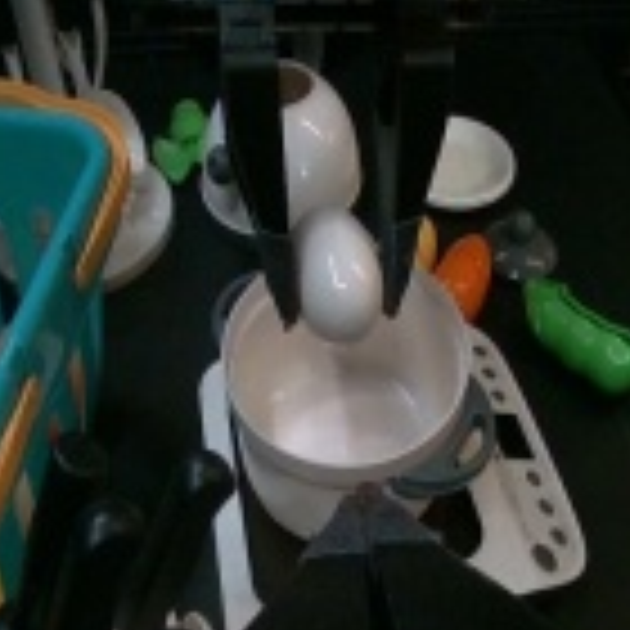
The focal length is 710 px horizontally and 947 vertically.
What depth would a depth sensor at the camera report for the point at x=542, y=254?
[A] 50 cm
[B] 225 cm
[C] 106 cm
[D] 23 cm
A
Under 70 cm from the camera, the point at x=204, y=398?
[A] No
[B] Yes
B
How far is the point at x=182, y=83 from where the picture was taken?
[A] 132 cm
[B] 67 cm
B
